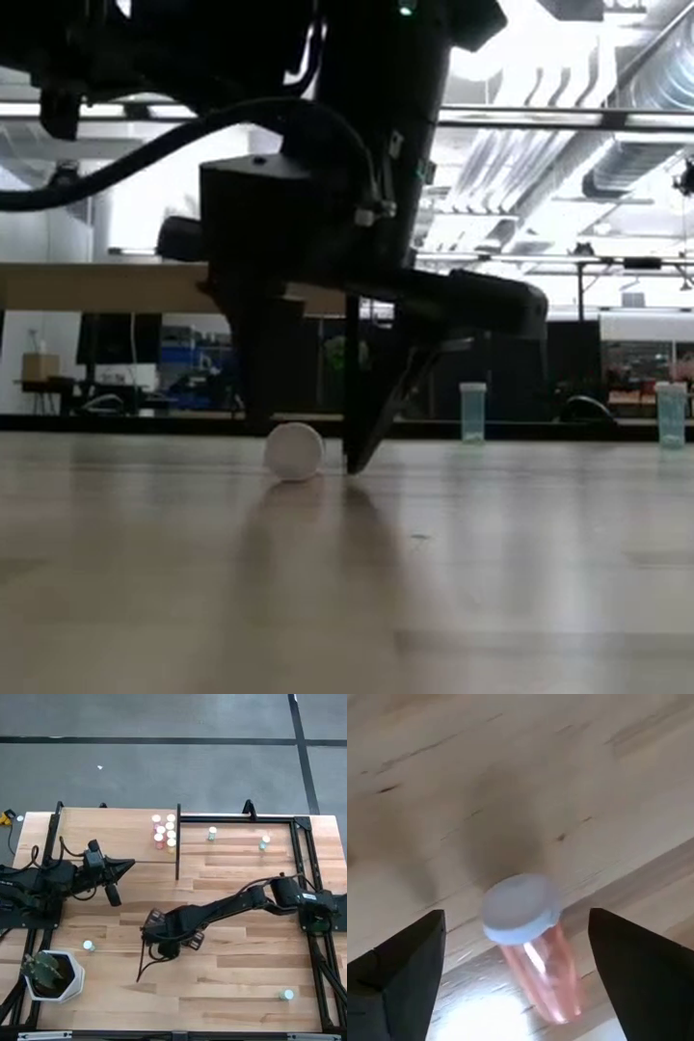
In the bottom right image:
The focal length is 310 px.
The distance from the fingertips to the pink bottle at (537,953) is 1.6 centimeters.
